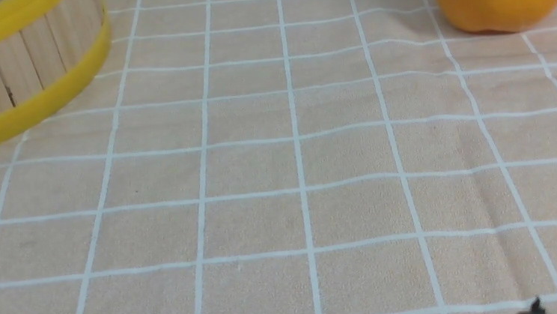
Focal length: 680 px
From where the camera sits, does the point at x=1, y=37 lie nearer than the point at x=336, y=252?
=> No
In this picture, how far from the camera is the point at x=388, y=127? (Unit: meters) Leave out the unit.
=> 0.356
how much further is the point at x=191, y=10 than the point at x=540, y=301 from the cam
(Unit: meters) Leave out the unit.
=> 0.211
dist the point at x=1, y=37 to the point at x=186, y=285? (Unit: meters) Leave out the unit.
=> 0.166
